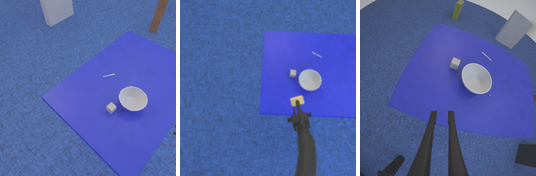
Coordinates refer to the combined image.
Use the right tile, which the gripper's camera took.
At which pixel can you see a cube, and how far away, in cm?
(455,63), 33.1 cm

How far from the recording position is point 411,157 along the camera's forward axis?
745mm

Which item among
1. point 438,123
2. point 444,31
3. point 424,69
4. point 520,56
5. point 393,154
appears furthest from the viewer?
point 520,56

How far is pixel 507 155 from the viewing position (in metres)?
0.905

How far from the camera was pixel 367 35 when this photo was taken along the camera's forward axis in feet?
3.911

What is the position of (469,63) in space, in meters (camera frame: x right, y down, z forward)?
(0.092, -0.106, 0.385)

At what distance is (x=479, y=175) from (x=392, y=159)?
1057 millimetres

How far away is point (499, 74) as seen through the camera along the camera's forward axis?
401mm

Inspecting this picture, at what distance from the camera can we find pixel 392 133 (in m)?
0.802

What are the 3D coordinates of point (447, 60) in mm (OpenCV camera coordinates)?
(-2, -110, 367)

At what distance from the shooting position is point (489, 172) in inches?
31.08

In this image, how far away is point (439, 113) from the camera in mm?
287

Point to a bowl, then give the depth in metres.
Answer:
[476, 78], 0.357 metres

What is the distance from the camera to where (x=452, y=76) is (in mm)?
344

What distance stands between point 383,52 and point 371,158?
1.463 m

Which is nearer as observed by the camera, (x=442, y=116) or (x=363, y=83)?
(x=442, y=116)

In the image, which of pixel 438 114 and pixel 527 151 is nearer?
pixel 438 114

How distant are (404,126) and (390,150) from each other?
348mm

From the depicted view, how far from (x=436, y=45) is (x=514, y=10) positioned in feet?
6.453
